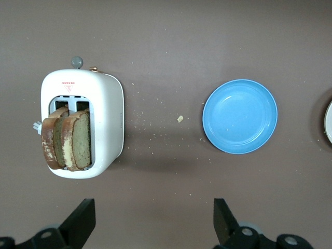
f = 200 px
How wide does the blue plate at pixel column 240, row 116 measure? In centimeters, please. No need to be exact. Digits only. 20
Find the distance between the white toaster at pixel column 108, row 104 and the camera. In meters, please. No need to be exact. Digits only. 0.41
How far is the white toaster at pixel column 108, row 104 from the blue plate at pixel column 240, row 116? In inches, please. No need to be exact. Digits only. 14
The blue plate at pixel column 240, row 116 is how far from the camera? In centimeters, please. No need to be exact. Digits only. 54
